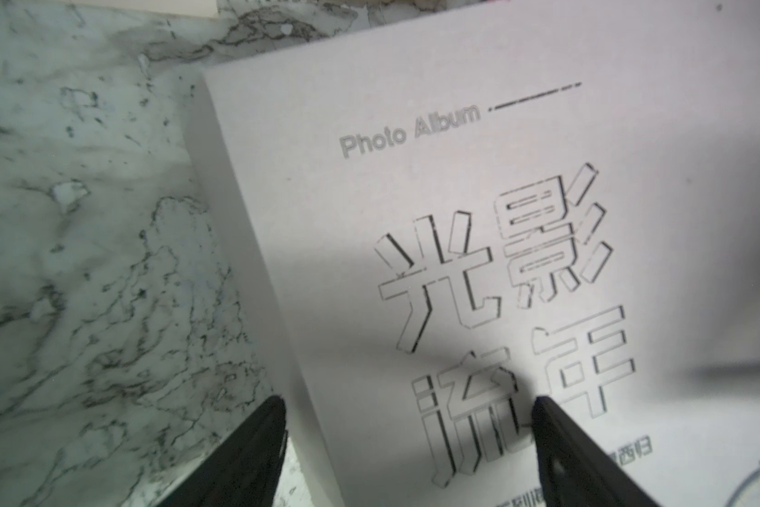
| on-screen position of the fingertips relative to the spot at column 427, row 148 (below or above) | Below |
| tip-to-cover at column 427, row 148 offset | Right 7 millimeters; up 71 millimeters; forward 19 millimeters |
